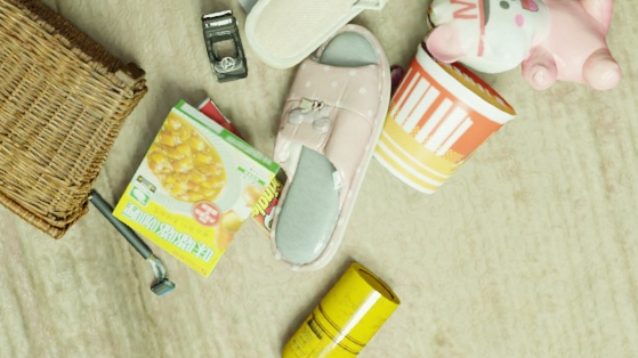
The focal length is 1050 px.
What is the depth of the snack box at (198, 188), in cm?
115.4
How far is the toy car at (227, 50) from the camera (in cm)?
115.0
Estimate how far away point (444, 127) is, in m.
1.067
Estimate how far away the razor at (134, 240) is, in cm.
120.4
